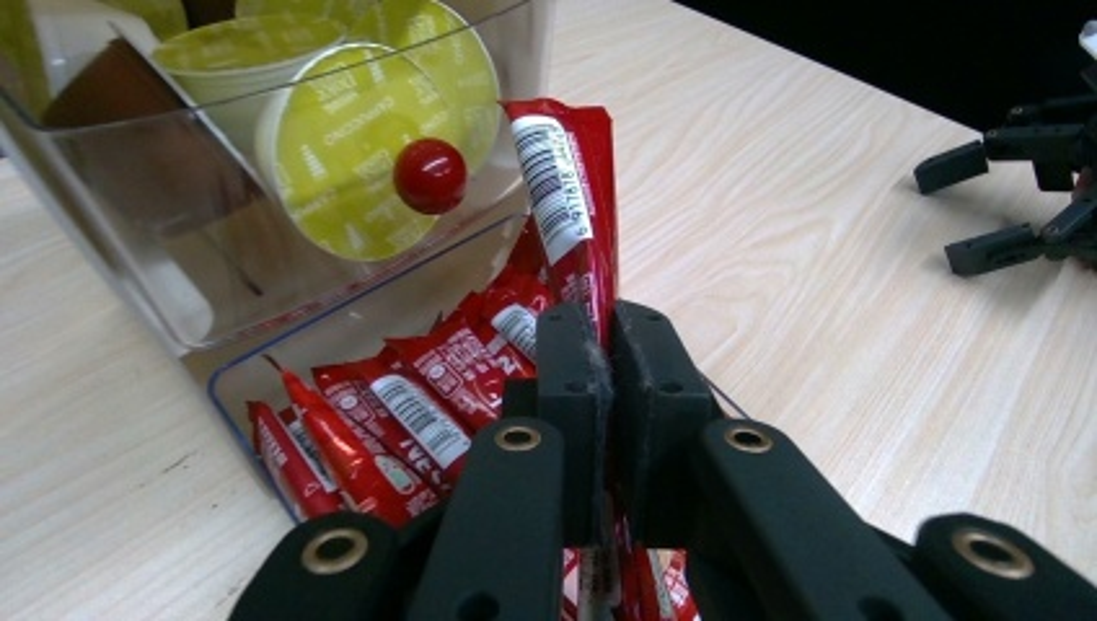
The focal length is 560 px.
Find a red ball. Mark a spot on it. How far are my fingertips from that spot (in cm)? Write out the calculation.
Where the fingertips would meet: pixel (596, 348), depth ≈ 11.4 cm
Red ball: pixel (428, 172), depth ≈ 12.5 cm
Ahead = object depth - fingertip depth = 12.5 - 11.4 = 1.1 cm
Right of the fingertips ≈ -3.6 cm
Down from the fingertips ≈ -3.8 cm
Total distance = √(ahead² + right² + down²) = √(1.1² + (-3.6)² + (-3.8)²) = 5.3 cm
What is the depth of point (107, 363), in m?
0.246
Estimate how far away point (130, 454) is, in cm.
22.0
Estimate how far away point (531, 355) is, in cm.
18.9
